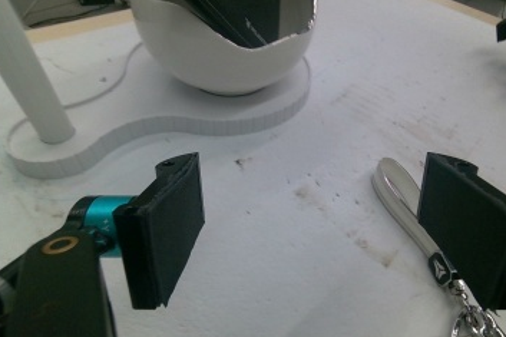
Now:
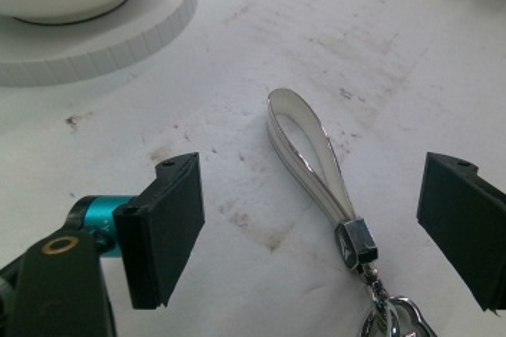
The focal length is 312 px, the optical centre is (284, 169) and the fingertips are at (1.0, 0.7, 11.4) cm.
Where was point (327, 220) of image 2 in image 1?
[421, 251]
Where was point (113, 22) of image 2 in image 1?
[264, 97]
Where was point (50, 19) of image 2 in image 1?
[226, 92]
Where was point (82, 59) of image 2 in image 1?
[247, 121]
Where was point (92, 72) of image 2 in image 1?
[248, 130]
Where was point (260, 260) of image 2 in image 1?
[378, 272]
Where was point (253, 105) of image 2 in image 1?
[359, 166]
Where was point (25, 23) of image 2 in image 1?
[209, 94]
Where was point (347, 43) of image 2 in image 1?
[421, 128]
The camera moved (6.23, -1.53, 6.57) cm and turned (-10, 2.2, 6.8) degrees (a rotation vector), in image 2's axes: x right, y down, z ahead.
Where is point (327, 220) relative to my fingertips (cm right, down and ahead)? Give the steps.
Match in image 1: (421, 251)
Lens distortion: small
With the camera's turn undone = (421, 251) rotated by (10, -2.2, -6.8) degrees = (409, 179)
Shift in x = 409 − 327 = 82 px
Pixels from centre = 409 − 284 = 125 px
Depth = (focal length × move right − pixels from centre × move ahead) ÷ shift = (312 × 6.23 − 125 × 6.57) ÷ 82 = (1943.76 − 821.25) ÷ 82 = 1122.51 ÷ 82 = 13.7 cm
Right of the camera = (x − centre x) × depth ÷ focal length = (327 − 284) × 13.7 ÷ 312 = 1.9 cm
Down from the camera = (y − centre y) × depth ÷ focal length = (220 − 169) × 13.7 ÷ 312 = 2.2 cm
From the fingertips = (right, down, depth) − fingertips = (1.9, 2.2, 13.7) − (1.0, 0.7, 11.4) = (0.9, 1.5, 2.3) cm
If I closed now, would that point be between the fingertips? no
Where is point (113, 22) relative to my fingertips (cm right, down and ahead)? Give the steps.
Match in image 1: (264, 97)
Lens distortion: small
With the camera's turn undone = (264, 97) rotated by (10, -2.2, -6.8) degrees = (238, 40)
Shift in x = 238 − 113 = 125 px
Pixels from centre = 238 − 284 = -46 px
Depth = (focal length × move right − pixels from centre × move ahead) ÷ shift = (312 × 6.23 − (-46) × 6.57) ÷ 125 = (1943.76 − (-302.22)) ÷ 125 = 2245.98 ÷ 125 = 18.0 cm
Right of the camera = (x − centre x) × depth ÷ focal length = (113 − 284) × 18.0 ÷ 312 = -9.9 cm
Down from the camera = (y − centre y) × depth ÷ focal length = (22 − 169) × 18.0 ÷ 312 = -8.5 cm
From the fingertips = (right, down, depth) − fingertips = (-9.9, -8.5, 18.0) − (1.0, 0.7, 11.4) = (-10.9, -9.2, 6.6) cm
If I closed now, would that point be between the fingertips? no
